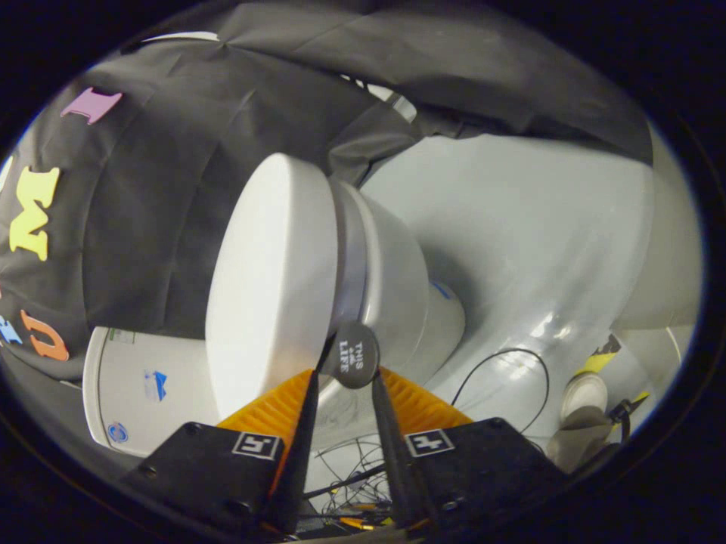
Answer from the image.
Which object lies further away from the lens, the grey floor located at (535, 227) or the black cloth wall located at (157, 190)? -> The black cloth wall is the farther one.
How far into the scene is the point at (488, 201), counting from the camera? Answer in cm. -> About 47.0 cm from the camera.
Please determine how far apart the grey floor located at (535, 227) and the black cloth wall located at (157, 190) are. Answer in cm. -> 112.8 cm
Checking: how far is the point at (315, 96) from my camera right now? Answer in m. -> 0.649 m or so.
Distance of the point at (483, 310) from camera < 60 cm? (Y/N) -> Y.
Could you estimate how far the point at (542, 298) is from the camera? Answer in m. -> It's 0.330 m away.
